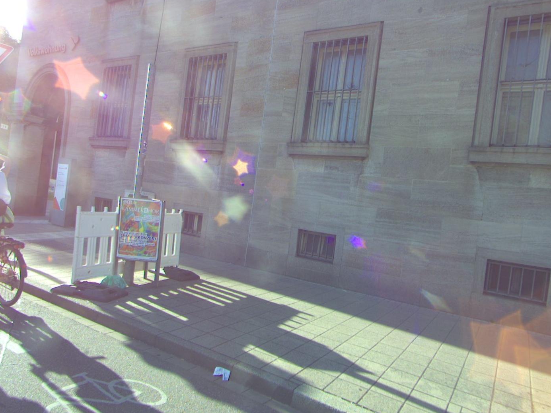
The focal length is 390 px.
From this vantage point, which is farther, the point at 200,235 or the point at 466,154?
the point at 200,235

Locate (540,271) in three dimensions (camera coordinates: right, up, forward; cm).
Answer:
(388, -92, 569)

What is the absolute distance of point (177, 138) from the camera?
9654 millimetres

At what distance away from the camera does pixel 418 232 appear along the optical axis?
6.55 meters

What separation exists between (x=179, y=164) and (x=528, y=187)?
7248mm

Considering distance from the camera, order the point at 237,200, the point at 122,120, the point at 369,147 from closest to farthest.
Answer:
the point at 369,147 → the point at 237,200 → the point at 122,120

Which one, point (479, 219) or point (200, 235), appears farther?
point (200, 235)

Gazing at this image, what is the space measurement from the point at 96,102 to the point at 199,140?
4.13 m

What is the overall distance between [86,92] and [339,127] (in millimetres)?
8422

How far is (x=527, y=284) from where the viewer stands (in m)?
5.83

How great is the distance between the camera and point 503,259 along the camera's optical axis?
19.3ft

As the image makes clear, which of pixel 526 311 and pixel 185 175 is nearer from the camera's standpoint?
pixel 526 311

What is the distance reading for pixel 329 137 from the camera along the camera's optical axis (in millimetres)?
7904

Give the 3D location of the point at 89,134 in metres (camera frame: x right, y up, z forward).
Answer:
(-5.47, 2.04, 11.67)

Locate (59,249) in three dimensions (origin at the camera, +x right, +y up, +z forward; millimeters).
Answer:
(-4646, -901, 8485)

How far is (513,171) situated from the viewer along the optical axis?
5879 millimetres

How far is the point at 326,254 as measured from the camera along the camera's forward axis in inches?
295

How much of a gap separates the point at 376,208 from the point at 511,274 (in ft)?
7.53

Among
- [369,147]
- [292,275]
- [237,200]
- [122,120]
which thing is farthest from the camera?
[122,120]

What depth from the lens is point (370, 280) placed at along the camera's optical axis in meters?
6.92

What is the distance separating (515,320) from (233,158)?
599 cm

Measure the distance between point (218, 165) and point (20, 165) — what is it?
354 inches

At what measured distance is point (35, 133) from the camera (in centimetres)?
1406
